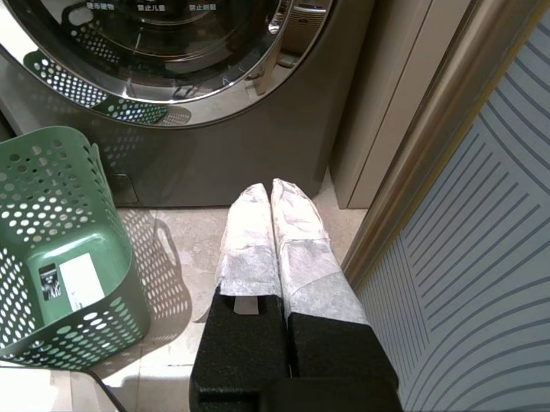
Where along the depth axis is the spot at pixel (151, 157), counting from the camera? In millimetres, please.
780
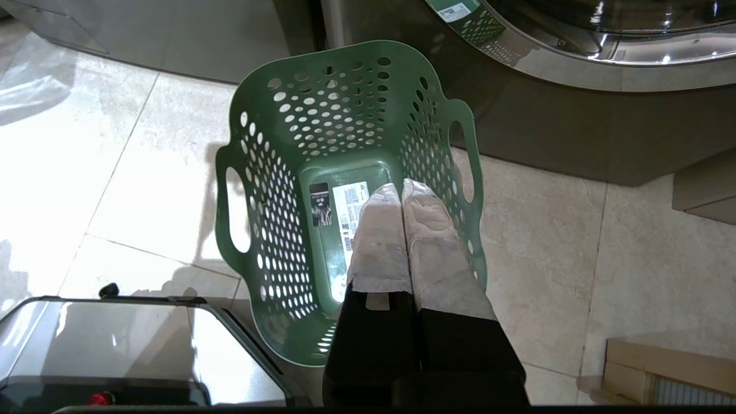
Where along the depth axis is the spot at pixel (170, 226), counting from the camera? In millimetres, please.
737
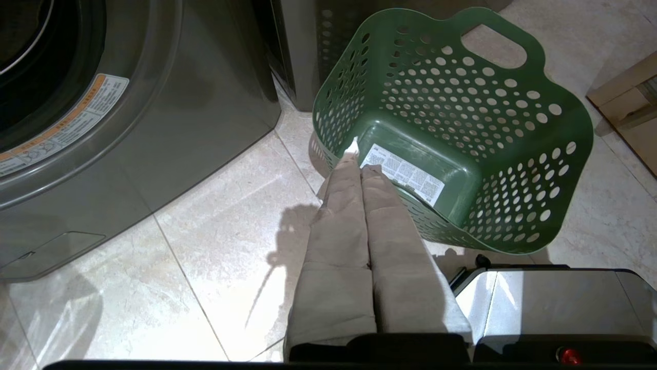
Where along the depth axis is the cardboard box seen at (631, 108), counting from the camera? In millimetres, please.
732
